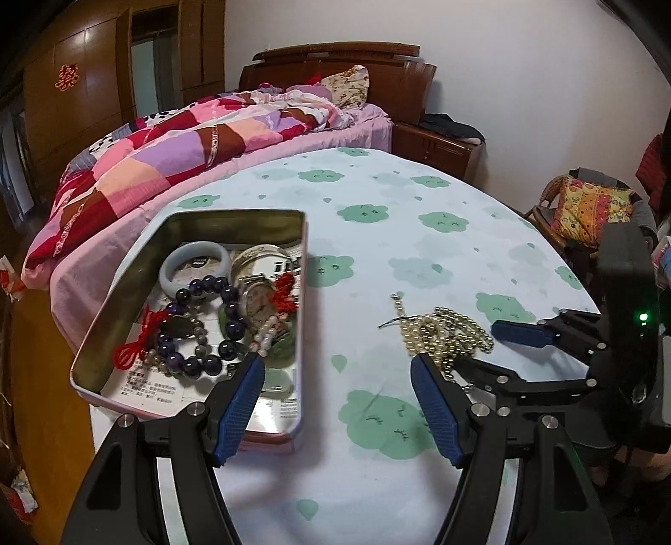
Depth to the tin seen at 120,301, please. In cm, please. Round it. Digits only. 15
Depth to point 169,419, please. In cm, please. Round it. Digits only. 7
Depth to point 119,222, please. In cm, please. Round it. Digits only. 57
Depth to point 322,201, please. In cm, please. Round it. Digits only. 34
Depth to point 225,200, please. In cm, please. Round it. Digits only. 33
